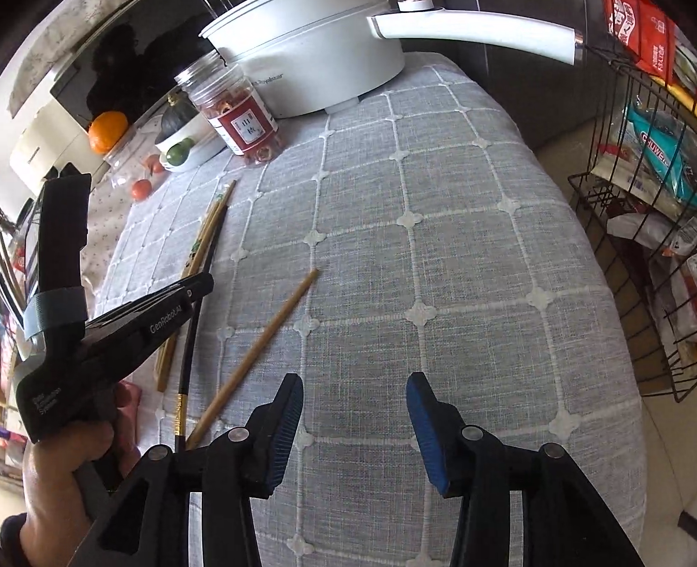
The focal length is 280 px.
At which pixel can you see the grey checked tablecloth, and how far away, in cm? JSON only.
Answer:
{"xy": [470, 260], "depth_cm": 15.8}

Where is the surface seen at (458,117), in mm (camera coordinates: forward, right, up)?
(223, 102, 160)

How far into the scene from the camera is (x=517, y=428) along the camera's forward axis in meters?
0.11

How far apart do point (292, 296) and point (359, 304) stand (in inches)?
1.94

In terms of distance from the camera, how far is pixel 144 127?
13.92 inches

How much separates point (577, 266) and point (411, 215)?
0.379 ft

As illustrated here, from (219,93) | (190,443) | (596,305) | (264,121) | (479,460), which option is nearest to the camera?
(479,460)

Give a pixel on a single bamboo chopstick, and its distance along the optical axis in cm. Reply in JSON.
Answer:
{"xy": [259, 346], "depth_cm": 18.2}

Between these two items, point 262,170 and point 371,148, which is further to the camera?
point 262,170

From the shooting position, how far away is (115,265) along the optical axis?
0.34 m

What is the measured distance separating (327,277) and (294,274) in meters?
0.03

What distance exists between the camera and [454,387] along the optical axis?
0.13 metres

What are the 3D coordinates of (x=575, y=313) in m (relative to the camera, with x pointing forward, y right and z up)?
(0.119, 0.124, -0.013)

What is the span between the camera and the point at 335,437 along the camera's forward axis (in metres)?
0.14

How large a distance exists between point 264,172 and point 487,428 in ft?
0.98

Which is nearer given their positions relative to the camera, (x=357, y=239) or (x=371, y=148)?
(x=357, y=239)

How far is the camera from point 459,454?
0.219ft

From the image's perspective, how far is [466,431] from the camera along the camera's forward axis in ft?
0.24

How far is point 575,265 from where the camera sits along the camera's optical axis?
13.1 cm
